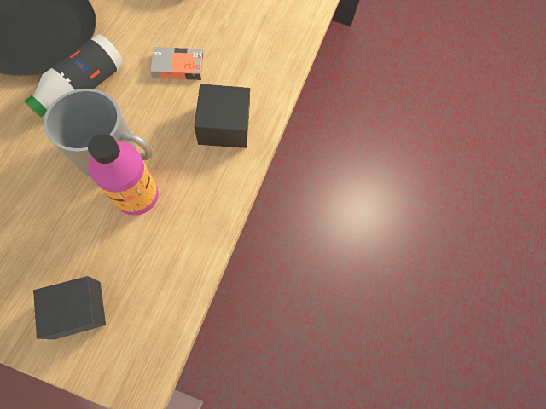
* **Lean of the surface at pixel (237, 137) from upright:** 0 deg
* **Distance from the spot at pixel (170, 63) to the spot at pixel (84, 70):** 0.13 m
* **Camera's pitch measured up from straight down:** 21 deg
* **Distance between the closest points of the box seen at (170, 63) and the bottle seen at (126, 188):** 0.18 m
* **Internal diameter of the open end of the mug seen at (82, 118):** 0.09 m
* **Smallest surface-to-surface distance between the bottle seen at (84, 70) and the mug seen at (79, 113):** 0.04 m
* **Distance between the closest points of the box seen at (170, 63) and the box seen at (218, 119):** 0.05 m
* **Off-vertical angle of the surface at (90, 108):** 1 deg
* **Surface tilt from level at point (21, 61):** 1 deg
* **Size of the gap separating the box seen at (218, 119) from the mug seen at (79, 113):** 0.07 m
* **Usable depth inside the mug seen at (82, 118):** 0.09 m
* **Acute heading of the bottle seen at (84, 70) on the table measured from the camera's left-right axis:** 51 deg
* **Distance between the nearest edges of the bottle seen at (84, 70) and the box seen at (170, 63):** 0.04 m
